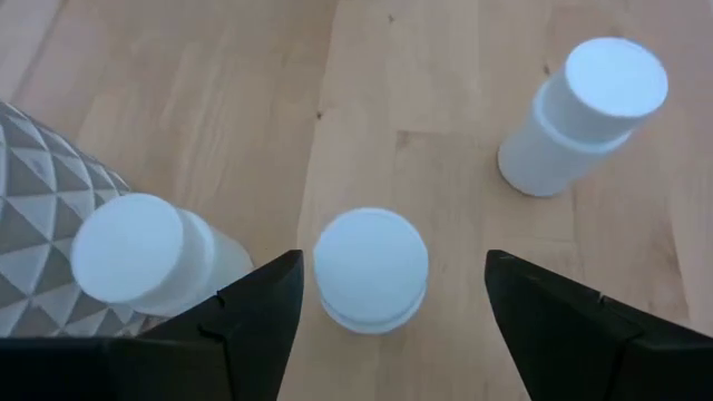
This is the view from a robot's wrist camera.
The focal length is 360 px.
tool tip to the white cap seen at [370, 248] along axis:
1 cm
